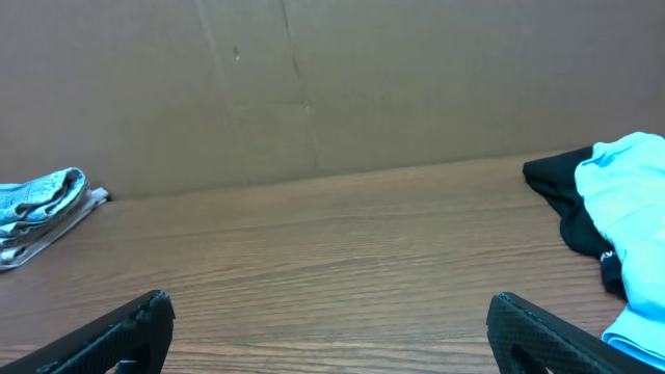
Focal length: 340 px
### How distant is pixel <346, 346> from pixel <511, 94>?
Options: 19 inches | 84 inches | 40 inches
19 inches

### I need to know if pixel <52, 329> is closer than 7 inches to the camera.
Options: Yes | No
No

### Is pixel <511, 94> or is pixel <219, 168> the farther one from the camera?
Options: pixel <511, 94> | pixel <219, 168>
pixel <219, 168>

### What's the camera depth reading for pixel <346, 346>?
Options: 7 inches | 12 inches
12 inches

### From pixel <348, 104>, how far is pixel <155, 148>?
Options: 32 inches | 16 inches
16 inches

